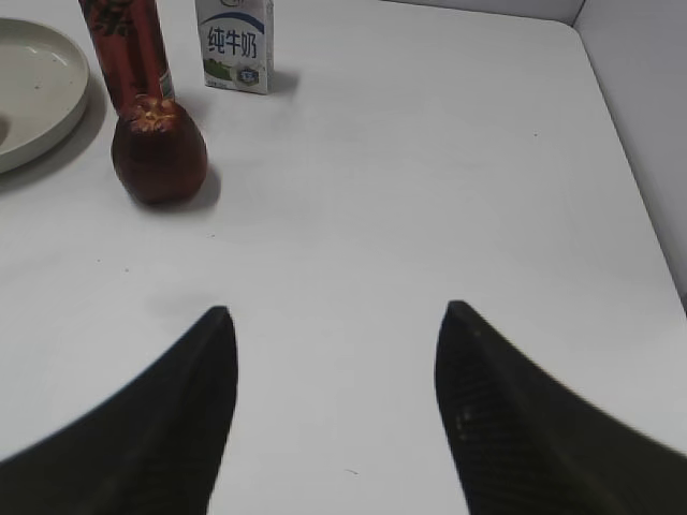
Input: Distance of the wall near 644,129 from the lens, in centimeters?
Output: 47.0 cm.
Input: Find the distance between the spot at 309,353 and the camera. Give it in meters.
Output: 0.357 m.
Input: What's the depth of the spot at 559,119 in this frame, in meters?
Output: 0.511 m.
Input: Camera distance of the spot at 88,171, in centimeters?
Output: 45.7 cm.
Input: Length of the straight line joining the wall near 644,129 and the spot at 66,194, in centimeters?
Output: 50.1 cm.
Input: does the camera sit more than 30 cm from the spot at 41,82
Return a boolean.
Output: True
